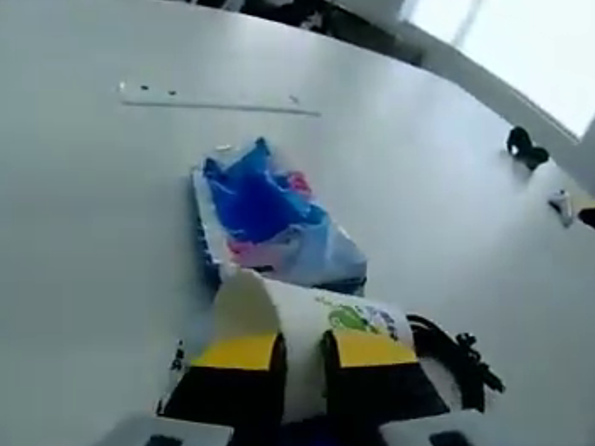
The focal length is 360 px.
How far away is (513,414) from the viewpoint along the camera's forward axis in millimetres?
219

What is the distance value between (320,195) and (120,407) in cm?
25.9

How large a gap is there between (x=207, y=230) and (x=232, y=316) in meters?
0.097

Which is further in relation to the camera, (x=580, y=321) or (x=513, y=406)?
(x=580, y=321)

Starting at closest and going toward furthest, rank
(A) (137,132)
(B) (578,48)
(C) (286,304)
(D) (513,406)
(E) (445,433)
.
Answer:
(E) (445,433) < (C) (286,304) < (D) (513,406) < (A) (137,132) < (B) (578,48)

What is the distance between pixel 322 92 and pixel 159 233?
0.456 meters

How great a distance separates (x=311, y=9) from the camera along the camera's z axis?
87.36 inches

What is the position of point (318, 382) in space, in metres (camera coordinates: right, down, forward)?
(0.008, 0.057, 0.118)

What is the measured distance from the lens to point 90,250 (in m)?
0.194

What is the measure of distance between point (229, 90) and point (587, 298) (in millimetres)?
642

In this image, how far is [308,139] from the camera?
0.426 metres

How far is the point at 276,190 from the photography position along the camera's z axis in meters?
0.234

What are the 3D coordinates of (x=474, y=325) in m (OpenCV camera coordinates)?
(0.158, 0.096, 0.287)

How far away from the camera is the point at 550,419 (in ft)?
0.733

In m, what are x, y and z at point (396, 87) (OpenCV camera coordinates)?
(0.273, -0.366, 0.900)

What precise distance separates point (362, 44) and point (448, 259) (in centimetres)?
236.9

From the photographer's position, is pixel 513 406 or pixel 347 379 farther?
pixel 513 406

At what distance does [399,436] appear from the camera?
0.209 feet

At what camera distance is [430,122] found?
0.759 meters

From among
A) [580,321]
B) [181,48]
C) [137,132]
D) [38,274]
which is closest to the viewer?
[38,274]

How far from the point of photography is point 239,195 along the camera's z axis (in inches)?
10.16

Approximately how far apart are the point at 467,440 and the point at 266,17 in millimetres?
2668

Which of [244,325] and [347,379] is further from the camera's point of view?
[244,325]
